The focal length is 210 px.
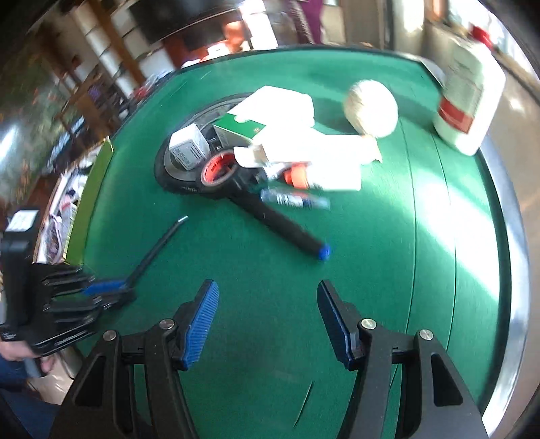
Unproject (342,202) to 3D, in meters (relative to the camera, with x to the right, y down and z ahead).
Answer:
(0.072, -0.026, 0.188)

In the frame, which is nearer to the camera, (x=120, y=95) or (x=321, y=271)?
(x=321, y=271)

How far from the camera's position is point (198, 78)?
0.458 m

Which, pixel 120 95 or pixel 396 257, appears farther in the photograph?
pixel 120 95

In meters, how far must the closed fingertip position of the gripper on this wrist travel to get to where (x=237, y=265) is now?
0.064

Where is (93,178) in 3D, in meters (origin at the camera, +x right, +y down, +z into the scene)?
(-0.354, -0.103, 0.302)

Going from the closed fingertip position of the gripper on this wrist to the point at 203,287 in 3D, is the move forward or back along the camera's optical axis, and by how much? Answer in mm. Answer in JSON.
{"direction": "back", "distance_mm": 26}

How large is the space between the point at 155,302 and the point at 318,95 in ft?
1.214

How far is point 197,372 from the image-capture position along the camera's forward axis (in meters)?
0.148

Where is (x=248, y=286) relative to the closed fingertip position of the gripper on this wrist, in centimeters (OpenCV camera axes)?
(-1.8, 1.3, 4.6)

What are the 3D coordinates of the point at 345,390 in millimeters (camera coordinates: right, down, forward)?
(60, 125, 117)

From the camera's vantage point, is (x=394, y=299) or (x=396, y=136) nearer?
(x=394, y=299)

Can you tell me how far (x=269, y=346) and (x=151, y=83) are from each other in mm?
2992

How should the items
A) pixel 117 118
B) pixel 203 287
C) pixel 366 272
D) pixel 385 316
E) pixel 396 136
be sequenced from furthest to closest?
pixel 117 118, pixel 396 136, pixel 366 272, pixel 385 316, pixel 203 287

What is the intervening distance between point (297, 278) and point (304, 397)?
0.103m

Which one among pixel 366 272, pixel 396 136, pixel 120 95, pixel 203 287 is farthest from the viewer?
pixel 120 95

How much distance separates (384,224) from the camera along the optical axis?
16.8 centimetres

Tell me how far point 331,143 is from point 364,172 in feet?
0.156

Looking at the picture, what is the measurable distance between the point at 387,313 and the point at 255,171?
172 mm

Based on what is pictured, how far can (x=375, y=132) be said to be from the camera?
0.635ft

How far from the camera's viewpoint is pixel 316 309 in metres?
0.153

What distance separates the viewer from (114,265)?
0.226m

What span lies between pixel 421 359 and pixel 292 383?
0.117m

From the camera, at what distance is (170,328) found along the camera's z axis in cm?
7.1

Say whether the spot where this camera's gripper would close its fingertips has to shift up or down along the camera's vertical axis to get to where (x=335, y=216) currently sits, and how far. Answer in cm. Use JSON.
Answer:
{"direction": "up", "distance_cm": 4.8}

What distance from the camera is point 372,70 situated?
0.300m

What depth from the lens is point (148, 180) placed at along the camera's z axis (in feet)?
0.925
